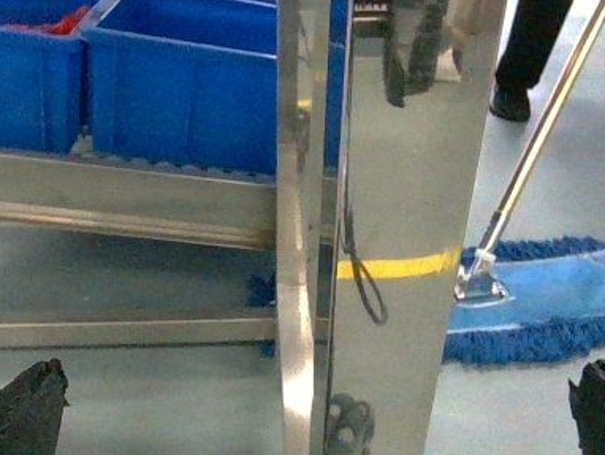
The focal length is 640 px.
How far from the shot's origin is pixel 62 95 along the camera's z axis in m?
0.818

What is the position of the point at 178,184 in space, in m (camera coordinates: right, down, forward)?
(-0.167, -0.057, 0.844)

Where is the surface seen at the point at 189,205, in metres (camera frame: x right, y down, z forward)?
(-0.155, -0.030, 0.862)

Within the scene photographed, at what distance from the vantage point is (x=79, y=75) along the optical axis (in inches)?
32.59

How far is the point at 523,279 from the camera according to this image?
1.213 m

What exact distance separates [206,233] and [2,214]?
280 millimetres

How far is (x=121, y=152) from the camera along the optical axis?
0.877 metres

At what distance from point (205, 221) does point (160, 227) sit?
0.063m

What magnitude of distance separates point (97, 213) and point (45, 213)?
0.071 meters

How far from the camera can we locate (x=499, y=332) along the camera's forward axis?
106.4cm

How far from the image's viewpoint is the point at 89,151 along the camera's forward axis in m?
0.880

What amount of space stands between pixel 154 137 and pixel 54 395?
806 mm

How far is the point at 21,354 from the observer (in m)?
0.938

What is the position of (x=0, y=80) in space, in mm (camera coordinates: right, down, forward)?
(-393, -192, 801)

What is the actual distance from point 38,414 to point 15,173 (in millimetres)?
805

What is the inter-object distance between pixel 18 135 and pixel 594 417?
87.7 cm

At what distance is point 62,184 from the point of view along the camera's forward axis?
82.9 centimetres

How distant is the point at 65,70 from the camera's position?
2.628ft
